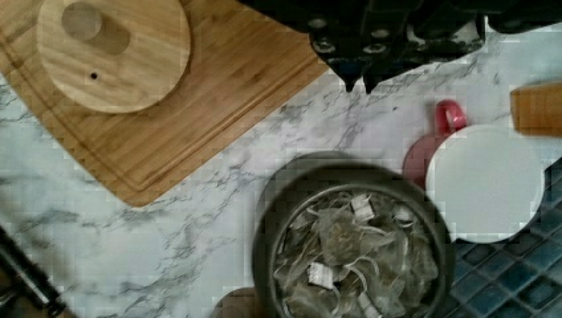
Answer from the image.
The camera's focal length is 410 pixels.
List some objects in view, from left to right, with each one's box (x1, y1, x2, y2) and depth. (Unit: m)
- wooden cutting board: [0, 0, 327, 205]; 0.420 m
- round wooden lid: [37, 0, 191, 113]; 0.386 m
- dark metal pot: [252, 152, 455, 318]; 0.319 m
- tea bag: [274, 231, 321, 292]; 0.298 m
- tea bag: [284, 221, 314, 250]; 0.307 m
- tea bag: [285, 282, 337, 318]; 0.298 m
- tea bag: [289, 212, 317, 229]; 0.309 m
- tea bag: [319, 208, 362, 266]; 0.300 m
- tea bag: [370, 192, 395, 215]; 0.313 m
- tea bag: [374, 277, 406, 317]; 0.272 m
- tea bag: [402, 221, 439, 309]; 0.307 m
- red mug: [403, 99, 467, 188]; 0.387 m
- white round lid: [425, 125, 545, 242]; 0.373 m
- wooden block: [510, 82, 562, 136]; 0.423 m

